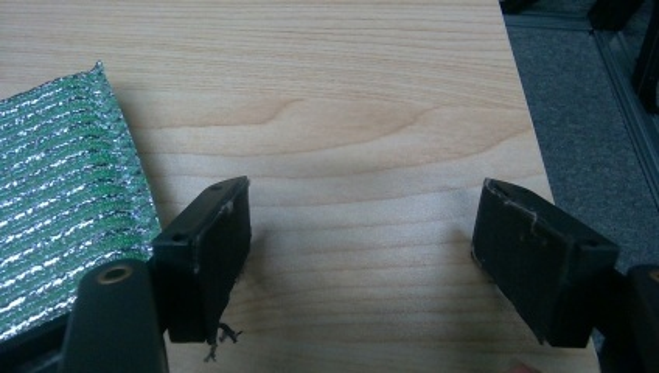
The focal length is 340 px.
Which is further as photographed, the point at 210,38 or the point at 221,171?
the point at 210,38

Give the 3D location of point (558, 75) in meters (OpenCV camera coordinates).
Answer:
(0.628, -0.303, 0.915)

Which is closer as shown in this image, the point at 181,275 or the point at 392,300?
the point at 181,275

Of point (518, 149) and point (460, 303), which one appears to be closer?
point (460, 303)

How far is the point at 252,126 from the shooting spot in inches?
5.02

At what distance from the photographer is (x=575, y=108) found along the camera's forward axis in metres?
0.86

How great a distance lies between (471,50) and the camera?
14.7 cm

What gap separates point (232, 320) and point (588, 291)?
0.274 feet

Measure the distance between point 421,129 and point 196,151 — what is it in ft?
0.27

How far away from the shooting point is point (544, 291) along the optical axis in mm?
66

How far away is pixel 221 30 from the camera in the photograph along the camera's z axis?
155 mm

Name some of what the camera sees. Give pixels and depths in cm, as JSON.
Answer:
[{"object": "table", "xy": [350, 101], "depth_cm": 13.3}]

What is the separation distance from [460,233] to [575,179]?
84.1 centimetres

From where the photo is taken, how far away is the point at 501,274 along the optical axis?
7.9cm

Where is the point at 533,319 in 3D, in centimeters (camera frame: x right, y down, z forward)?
(4.2, 2.7, 6.9)

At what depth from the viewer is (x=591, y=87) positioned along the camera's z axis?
89.3 centimetres

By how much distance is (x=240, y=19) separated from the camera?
0.16 meters

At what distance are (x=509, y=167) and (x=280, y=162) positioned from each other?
0.08 metres
